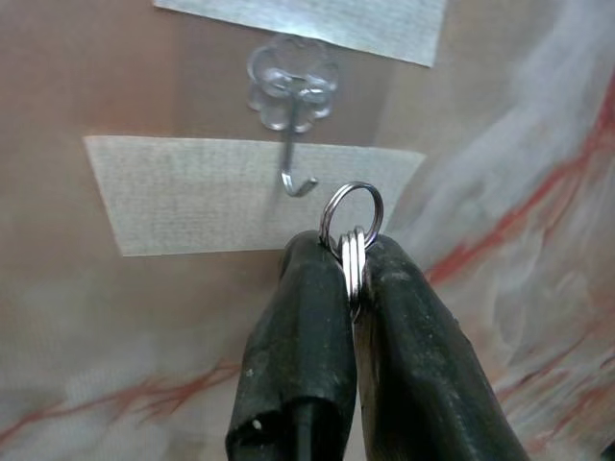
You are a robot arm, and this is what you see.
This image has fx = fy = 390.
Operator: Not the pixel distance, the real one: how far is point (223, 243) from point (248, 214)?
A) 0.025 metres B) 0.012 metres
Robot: B) 0.012 metres
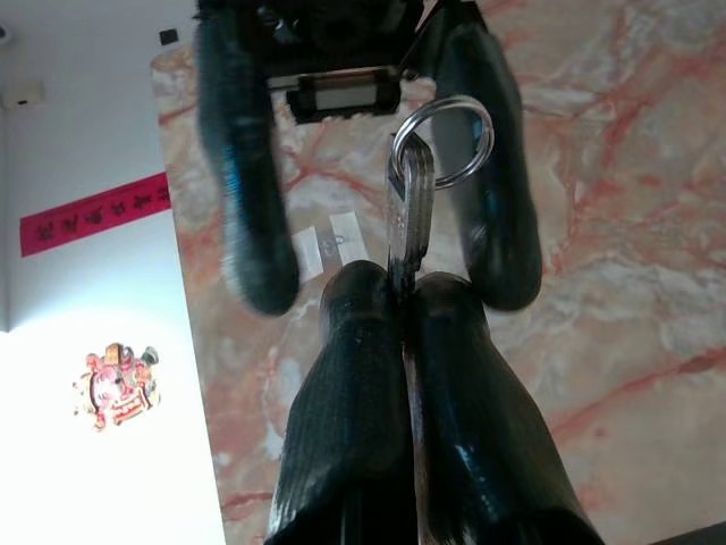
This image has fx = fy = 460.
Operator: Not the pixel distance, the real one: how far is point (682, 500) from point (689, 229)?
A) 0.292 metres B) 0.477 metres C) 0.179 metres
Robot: A) 0.292 metres
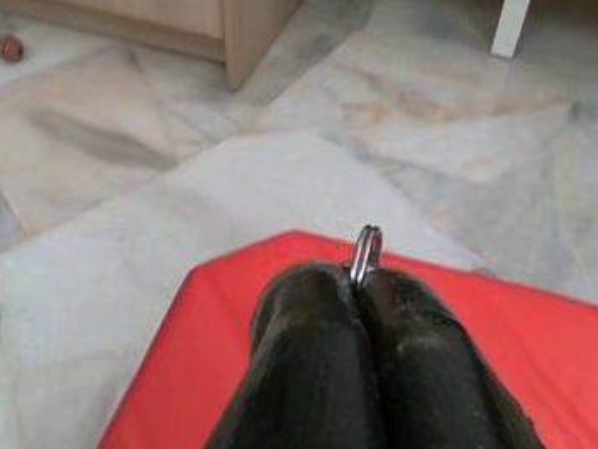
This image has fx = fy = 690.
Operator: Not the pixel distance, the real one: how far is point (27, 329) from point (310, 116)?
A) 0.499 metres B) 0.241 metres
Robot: A) 0.499 metres
